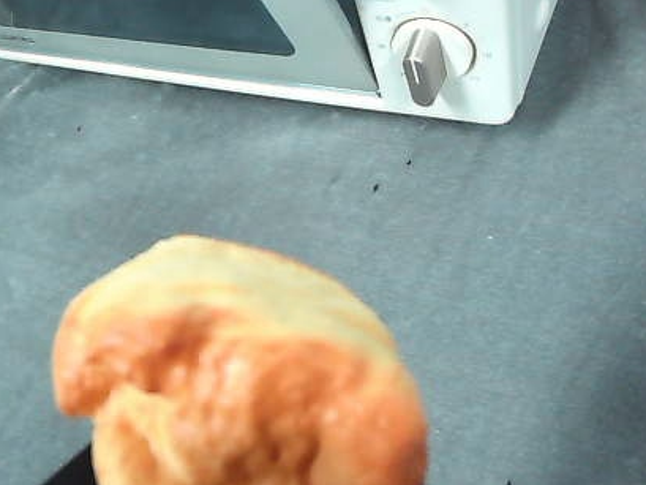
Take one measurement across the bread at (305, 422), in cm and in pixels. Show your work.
Physical size ≈ 4.0 cm
Edge pixels: (96, 483), (419, 390)
Size in pixels = √((419 − 96)² + (483 − 390)²) = 336 px
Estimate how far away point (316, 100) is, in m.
0.392
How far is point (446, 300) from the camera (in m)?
0.341
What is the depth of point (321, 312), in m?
0.088
